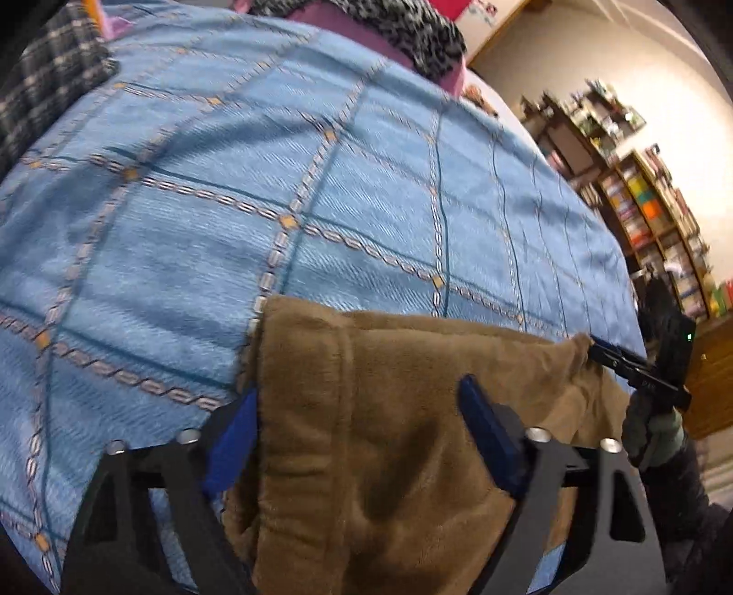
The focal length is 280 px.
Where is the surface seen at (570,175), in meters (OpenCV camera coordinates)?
(2.121, -1.305, 2.114)

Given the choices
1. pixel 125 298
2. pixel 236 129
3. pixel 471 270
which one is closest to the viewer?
pixel 125 298

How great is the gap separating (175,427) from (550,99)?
3821mm

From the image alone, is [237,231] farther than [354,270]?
No

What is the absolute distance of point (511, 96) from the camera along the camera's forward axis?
299.2 centimetres

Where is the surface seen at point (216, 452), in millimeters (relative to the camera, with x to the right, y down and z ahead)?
(-42, 42, 63)

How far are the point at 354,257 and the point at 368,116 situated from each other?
244 millimetres

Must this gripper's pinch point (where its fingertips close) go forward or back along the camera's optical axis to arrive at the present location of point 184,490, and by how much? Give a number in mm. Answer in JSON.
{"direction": "back", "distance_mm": 85}

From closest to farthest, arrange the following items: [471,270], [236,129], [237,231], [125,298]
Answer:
[125,298]
[237,231]
[236,129]
[471,270]

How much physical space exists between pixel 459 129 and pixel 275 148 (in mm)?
377

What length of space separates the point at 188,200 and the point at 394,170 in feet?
0.735

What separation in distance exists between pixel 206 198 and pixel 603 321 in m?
0.747

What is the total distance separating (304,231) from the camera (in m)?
0.205

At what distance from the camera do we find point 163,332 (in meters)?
0.116

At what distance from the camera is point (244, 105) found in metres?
0.234

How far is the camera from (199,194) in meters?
0.163

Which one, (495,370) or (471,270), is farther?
(471,270)

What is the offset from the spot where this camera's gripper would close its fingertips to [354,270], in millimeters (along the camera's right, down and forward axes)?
(-7, -59, 84)

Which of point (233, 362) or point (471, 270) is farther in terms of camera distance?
point (471, 270)

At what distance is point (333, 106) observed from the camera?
303mm

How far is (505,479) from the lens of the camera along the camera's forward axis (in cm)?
6.2

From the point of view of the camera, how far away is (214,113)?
21.0 centimetres

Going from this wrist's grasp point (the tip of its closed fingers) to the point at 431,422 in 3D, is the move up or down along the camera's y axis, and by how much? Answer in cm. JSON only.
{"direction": "down", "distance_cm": 2.6}

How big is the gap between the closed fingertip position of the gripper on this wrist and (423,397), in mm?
32

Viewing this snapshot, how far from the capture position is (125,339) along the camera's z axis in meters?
0.103

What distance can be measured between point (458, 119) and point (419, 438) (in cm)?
53.2

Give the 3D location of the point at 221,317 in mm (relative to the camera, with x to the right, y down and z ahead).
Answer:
(-75, 8, 136)
